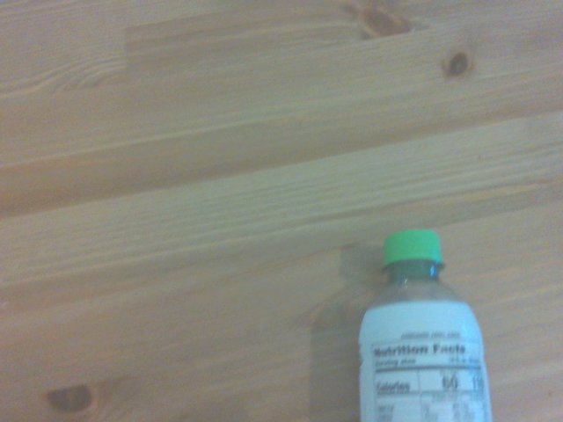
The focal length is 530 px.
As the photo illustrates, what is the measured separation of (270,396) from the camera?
293mm

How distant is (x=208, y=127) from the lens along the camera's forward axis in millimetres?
352

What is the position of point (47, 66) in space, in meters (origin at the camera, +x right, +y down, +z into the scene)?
(-0.159, -0.104, 0.370)

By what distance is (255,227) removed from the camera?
328 mm

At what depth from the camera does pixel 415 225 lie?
323 mm

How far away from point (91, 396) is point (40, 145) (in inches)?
6.43

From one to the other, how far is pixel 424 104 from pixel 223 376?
21.4 centimetres

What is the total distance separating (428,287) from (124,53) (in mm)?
256

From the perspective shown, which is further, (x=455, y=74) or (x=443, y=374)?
(x=455, y=74)

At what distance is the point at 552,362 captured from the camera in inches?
11.65

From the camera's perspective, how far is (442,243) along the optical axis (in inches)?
12.59

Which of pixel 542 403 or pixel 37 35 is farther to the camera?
pixel 37 35

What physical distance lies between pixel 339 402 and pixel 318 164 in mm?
143

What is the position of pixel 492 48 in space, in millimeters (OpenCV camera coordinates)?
(145, -115, 366)

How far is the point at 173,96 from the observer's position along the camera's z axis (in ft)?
1.178

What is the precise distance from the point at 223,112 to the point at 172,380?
0.565 ft

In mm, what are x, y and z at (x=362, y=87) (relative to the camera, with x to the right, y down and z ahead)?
(56, -87, 357)

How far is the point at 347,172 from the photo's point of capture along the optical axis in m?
0.337

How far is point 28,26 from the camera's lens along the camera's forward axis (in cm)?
38.2

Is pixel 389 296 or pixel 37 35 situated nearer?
pixel 389 296

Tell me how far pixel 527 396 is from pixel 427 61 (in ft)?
0.720
